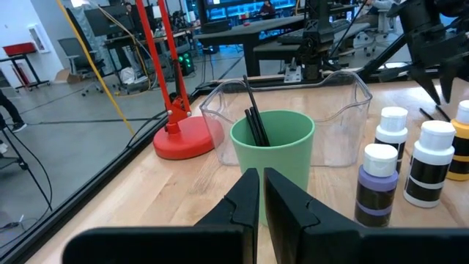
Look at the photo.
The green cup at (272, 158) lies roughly 10.9 centimetres from the fingertips.
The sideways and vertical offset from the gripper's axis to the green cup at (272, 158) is 2.3 centimetres right and 3.9 centimetres down.
